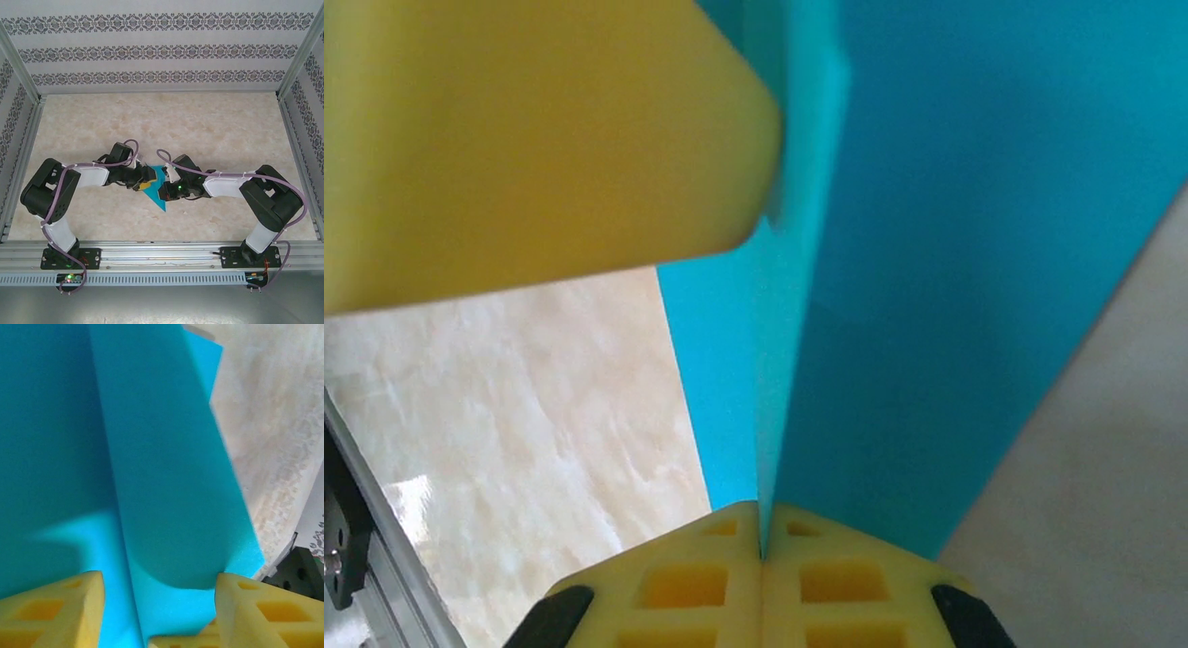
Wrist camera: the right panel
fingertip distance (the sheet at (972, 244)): 5.9 centimeters
